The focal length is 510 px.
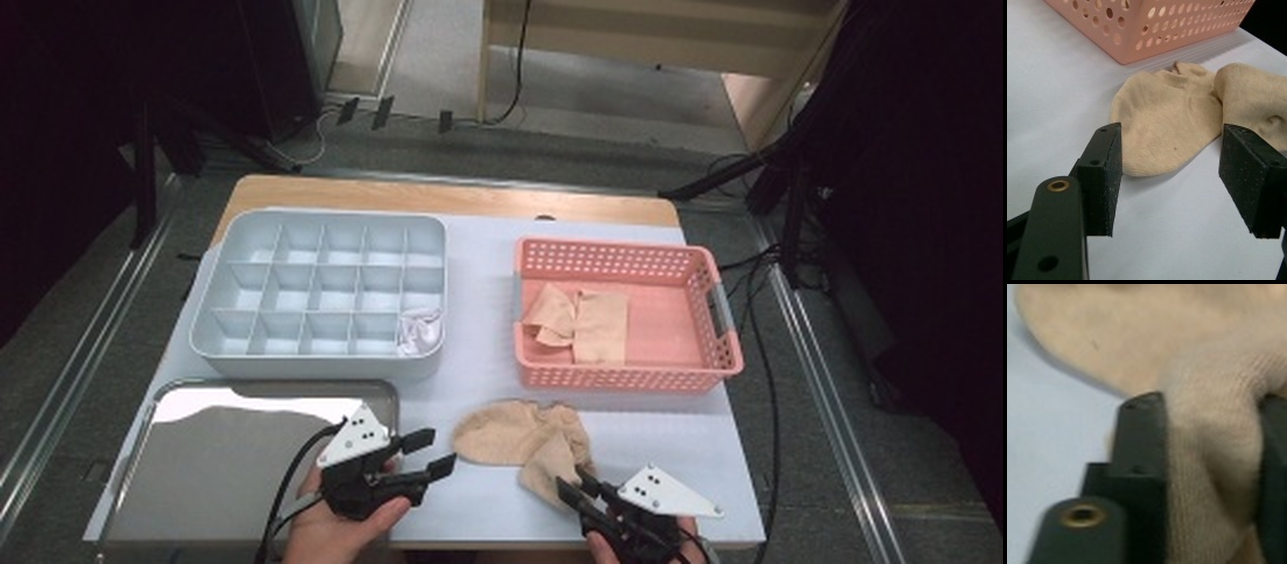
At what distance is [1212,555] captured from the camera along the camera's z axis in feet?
0.293

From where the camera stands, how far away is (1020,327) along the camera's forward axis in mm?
225

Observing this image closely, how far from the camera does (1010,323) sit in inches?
8.99

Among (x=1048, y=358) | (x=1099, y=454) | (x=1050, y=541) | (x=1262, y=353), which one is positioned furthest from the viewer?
(x=1048, y=358)

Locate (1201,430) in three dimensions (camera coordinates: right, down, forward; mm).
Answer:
(10, 1, 91)

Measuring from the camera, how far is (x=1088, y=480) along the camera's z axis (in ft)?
0.265

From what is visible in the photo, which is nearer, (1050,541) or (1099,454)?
(1050,541)

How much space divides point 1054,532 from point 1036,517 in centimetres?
9.7

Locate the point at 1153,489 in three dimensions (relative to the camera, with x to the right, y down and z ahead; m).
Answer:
(0.001, 0.009, 0.074)

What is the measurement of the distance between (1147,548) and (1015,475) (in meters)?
0.107

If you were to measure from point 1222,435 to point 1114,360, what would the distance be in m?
0.107

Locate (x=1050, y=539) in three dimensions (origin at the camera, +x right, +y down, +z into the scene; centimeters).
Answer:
(-1.2, 1.5, 6.6)

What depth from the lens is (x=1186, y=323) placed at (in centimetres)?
19.0

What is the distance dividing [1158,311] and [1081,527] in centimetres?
14.2

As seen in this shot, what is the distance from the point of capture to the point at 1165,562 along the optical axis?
0.267 ft

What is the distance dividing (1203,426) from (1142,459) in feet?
0.053

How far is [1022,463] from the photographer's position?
0.175m

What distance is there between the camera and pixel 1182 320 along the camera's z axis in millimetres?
192

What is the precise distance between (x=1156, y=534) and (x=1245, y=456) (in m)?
0.022

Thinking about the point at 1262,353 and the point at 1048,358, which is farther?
the point at 1048,358

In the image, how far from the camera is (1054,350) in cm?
20.0

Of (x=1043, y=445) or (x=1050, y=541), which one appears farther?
(x=1043, y=445)

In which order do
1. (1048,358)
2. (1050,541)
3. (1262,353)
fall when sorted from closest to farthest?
1. (1050,541)
2. (1262,353)
3. (1048,358)
